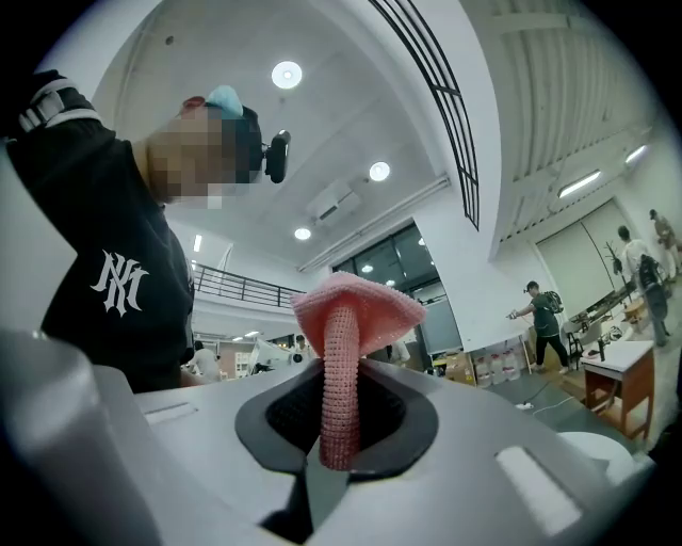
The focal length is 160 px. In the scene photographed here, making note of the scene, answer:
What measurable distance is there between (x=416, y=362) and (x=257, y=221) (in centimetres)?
683.0

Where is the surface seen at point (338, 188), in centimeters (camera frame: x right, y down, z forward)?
(-2.2, -260.2, 430.5)

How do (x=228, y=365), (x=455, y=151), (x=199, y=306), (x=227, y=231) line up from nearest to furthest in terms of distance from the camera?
(x=455, y=151) < (x=199, y=306) < (x=227, y=231) < (x=228, y=365)

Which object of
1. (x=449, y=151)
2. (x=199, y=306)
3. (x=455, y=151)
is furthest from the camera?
(x=199, y=306)

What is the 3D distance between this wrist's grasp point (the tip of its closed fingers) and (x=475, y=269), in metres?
4.37

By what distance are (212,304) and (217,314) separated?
303 mm

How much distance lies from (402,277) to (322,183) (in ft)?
12.48

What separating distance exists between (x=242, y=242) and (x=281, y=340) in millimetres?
4996

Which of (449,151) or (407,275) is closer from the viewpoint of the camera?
(449,151)

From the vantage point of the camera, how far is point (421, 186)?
4505mm

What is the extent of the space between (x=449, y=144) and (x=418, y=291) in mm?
3566

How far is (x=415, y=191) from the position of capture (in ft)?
15.35

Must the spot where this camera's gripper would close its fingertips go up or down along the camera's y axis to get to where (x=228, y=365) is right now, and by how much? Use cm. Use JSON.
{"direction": "down", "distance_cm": 468.9}

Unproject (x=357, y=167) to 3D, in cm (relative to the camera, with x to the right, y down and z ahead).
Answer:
(55.1, -328.8, 424.4)

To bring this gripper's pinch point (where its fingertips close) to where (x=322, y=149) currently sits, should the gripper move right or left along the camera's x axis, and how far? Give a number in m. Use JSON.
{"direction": "left", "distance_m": 0.457}

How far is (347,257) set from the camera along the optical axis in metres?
6.03

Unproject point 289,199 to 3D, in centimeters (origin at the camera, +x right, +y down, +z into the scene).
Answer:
(-166.4, -261.1, 494.6)

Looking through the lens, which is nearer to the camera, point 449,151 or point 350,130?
point 449,151

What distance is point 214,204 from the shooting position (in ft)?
14.75

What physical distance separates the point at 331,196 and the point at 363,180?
4.007 feet

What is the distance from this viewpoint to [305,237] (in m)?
5.32

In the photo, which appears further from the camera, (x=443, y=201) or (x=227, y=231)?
(x=227, y=231)

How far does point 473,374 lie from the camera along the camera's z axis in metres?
2.19

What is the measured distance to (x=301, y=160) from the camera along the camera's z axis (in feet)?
12.99

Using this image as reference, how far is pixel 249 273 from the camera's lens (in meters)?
5.32

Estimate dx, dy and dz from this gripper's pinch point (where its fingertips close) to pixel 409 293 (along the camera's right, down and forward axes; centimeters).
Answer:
(199.8, 39.4, 420.0)

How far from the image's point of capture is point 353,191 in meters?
4.52
